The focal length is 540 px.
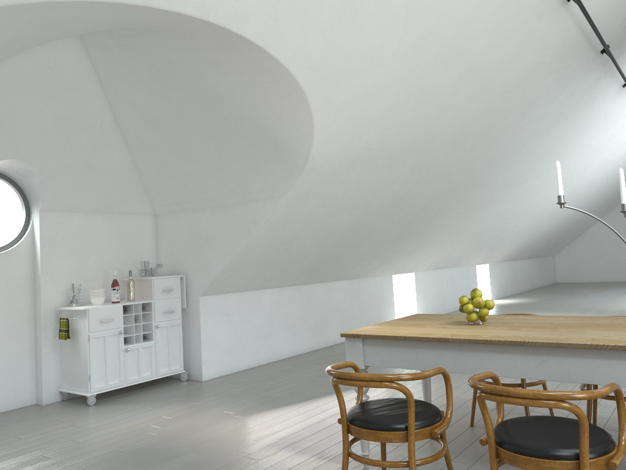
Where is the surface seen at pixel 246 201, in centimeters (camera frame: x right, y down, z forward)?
(-68, -18, 554)

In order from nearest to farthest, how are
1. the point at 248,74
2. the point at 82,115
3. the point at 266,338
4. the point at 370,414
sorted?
1. the point at 370,414
2. the point at 248,74
3. the point at 82,115
4. the point at 266,338

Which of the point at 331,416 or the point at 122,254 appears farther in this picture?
the point at 122,254

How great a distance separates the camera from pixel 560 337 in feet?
8.56

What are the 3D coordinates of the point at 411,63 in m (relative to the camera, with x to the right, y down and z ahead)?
(0.84, -1.32, 4.63)

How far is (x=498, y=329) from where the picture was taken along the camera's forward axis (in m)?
2.98

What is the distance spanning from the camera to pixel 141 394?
213 inches

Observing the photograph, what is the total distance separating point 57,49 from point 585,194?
12522 mm

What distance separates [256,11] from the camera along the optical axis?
10.7 feet

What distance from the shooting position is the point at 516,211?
10.8m

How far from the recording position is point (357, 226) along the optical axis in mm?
6831

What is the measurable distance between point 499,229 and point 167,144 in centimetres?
796

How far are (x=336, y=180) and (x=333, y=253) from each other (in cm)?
177

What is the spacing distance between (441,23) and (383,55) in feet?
1.87

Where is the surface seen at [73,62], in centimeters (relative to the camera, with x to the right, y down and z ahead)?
(-197, -129, 447)

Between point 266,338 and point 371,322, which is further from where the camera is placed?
point 371,322

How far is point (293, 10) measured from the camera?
3429 mm

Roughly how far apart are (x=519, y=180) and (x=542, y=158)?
1.70 feet

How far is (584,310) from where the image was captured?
10252 millimetres

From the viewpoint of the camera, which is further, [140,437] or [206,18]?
[140,437]

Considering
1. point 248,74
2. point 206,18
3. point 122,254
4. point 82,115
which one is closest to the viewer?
point 206,18

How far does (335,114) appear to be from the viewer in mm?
4596

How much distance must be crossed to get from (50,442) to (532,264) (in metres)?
15.1
